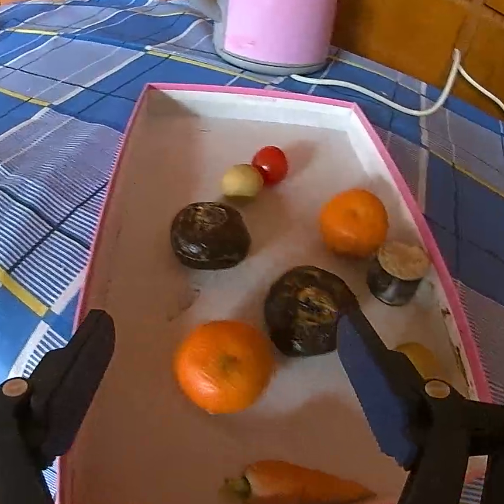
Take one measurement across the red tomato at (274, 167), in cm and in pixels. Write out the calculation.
True size: about 2.5 cm
Edge pixels: (261, 149), (282, 179)
Size in pixels = sqrt((282 - 261)^2 + (179 - 149)^2) = 37 px
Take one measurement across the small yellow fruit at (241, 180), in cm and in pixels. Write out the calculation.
True size: about 2.6 cm
Edge pixels: (221, 180), (262, 180)
Size in pixels = 262 - 221 = 41 px
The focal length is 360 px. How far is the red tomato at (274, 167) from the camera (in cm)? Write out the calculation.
Distance = focal length * true size / size in pixels = 360 * 2.5 / 37 = 24.3 cm
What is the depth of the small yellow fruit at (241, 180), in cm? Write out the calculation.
Distance = focal length * true size / size in pixels = 360 * 2.6 / 41 = 22.8 cm
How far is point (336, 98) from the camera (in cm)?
37.0
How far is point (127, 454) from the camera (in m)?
0.13
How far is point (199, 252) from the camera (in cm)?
18.3
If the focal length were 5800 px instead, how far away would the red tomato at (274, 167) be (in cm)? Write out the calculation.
Distance = focal length * true size / size in pixels = 5800 * 2.5 / 37 = 391.9 cm
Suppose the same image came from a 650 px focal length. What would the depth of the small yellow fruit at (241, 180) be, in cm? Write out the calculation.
Distance = focal length * true size / size in pixels = 650 * 2.6 / 41 = 41.2 cm
